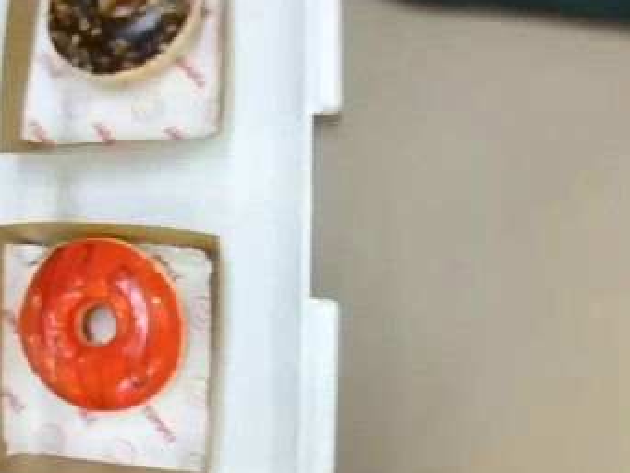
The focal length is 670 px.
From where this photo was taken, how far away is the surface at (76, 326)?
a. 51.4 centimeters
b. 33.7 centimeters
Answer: b.
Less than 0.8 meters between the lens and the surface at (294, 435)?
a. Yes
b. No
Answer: a.
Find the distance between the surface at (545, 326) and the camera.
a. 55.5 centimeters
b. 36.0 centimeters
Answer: b.
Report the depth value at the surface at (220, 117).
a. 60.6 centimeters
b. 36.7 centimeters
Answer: b.
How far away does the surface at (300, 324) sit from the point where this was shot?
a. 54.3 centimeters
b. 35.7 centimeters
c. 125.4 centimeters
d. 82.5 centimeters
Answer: b.
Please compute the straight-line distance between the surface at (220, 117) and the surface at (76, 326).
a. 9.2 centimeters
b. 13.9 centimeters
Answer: b.
